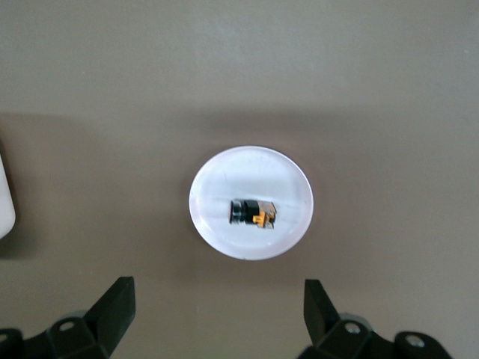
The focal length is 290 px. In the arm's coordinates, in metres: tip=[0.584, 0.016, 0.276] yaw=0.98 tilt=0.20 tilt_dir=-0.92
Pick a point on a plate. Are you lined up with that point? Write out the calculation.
Plate: pixel (245, 172)
Where the gripper would land: (244, 163)
Gap right in the picture ≈ 0.002 m
Gap up in the picture ≈ -0.013 m
Picture right, in the arm's axes = (cos(yaw), sin(yaw)) = (cos(0.98), sin(0.98)) = (0.557, 0.830)
Picture up, in the arm's axes = (-sin(yaw), cos(yaw)) = (-0.830, 0.557)
Move = gap right * picture right + gap up * picture up = 0.002 * (0.557, 0.830) + (-0.013) * (-0.830, 0.557) = (0.012, -0.006) m
Goal = tip + move = (0.584, 0.016) + (0.012, -0.006) = (0.596, 0.010) m
Distance to move = sqrt(0.012^2 + (-0.006)^2) = 0.013 m
Lined up (within 0.02 m)? 0.013 < 0.02, so yes
